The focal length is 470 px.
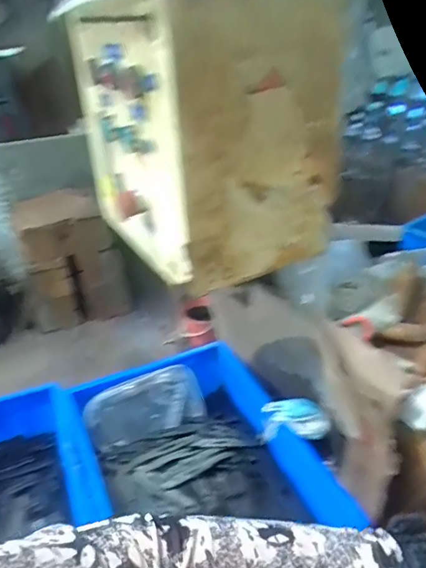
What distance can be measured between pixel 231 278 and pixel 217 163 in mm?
135

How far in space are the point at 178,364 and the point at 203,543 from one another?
0.601 m

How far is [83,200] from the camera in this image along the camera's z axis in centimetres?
245.9

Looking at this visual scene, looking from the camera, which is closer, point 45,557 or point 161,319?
point 45,557

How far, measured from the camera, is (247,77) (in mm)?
444

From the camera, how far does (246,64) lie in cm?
43.8

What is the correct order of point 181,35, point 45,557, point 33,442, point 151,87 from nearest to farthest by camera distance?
point 45,557 < point 181,35 < point 151,87 < point 33,442

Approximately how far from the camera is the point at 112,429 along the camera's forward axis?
0.793 metres

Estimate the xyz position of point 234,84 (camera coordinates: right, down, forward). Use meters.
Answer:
(0.021, -0.188, 0.439)

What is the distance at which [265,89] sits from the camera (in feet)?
1.504

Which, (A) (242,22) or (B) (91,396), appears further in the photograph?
(B) (91,396)

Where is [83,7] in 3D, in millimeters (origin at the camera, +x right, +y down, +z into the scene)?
(-140, -297, 498)

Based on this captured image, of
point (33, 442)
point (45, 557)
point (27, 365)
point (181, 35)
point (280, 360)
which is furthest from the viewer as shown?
point (27, 365)

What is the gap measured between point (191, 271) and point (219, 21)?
237 mm

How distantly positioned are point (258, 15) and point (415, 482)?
529 mm

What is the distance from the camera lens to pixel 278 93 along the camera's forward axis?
467 mm

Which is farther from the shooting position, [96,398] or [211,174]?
[96,398]

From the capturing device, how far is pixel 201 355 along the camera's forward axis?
86.5cm

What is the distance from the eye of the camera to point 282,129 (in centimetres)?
48.6

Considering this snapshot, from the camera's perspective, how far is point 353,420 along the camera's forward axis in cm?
54.7

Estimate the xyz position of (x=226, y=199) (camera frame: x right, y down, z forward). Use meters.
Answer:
(0.014, -0.088, 0.489)

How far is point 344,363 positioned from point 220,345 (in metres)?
0.346

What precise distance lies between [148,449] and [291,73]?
604 mm
